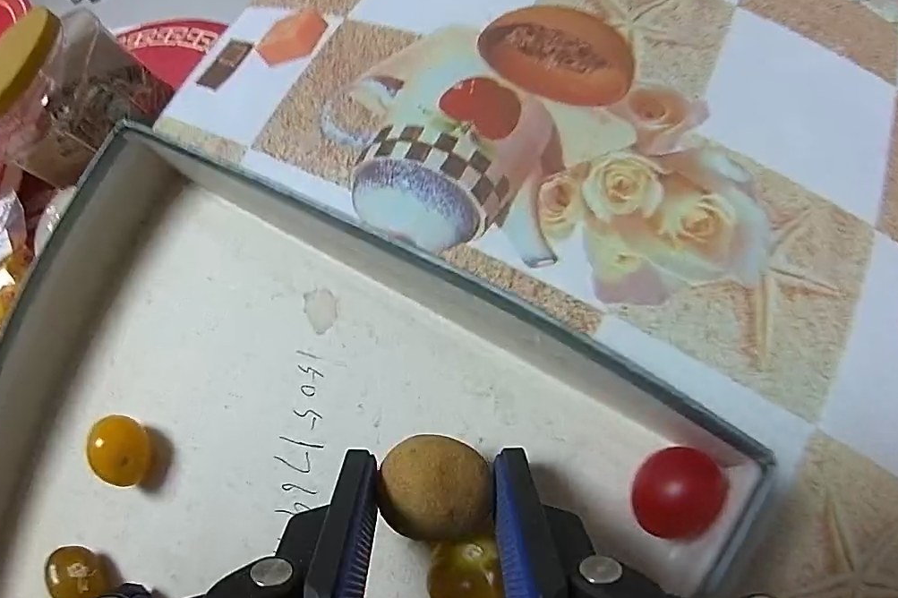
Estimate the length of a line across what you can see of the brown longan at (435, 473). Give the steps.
True size ≈ 2.4 cm
Opposite edges: (433, 434), (439, 541)
Apparent size = √((439 - 433)² + (541 - 434)²) = 107 px
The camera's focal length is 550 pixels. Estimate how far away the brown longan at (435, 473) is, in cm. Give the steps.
Depth = focal length × true size / apparent size = 550 × 2.4 / 107 = 12.3 cm
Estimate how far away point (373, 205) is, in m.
0.164
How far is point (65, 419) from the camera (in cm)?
17.2
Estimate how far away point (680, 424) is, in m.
0.106
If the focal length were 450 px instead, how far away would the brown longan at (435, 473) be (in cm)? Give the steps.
Depth = focal length × true size / apparent size = 450 × 2.4 / 107 = 10.1 cm
